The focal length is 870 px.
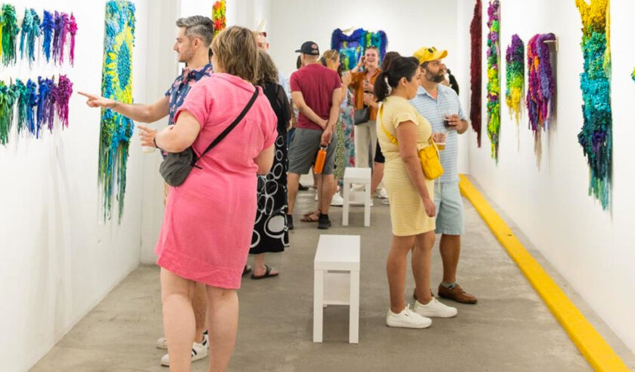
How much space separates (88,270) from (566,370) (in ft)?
8.31

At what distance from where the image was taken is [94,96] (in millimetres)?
3716

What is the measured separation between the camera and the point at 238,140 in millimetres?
3241

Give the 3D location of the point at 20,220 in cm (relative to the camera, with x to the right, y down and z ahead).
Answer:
(-124, 15, 367)

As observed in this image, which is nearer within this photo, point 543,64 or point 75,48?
point 75,48

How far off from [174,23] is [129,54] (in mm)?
782

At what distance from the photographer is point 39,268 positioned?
154 inches

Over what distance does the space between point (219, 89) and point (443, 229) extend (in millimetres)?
2150

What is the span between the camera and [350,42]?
12.6 m

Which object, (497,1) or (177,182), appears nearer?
(177,182)

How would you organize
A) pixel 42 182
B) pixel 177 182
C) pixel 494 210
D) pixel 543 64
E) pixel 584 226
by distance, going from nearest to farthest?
1. pixel 177 182
2. pixel 42 182
3. pixel 584 226
4. pixel 543 64
5. pixel 494 210

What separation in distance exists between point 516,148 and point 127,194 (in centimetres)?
360

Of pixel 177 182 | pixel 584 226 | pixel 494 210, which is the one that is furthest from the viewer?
pixel 494 210

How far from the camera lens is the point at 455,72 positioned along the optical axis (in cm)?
1267

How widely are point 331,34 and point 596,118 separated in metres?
8.51

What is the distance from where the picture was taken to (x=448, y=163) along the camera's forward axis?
16.0ft

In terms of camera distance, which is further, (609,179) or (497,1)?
(497,1)

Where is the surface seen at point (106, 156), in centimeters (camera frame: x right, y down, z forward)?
(-120, -17, 498)

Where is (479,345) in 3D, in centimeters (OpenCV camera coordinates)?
(81, 80, 435)

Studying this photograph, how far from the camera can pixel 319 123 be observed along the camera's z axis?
7251 mm

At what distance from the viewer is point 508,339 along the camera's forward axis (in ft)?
14.6

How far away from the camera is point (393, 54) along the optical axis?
180 inches

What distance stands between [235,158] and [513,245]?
12.9 ft
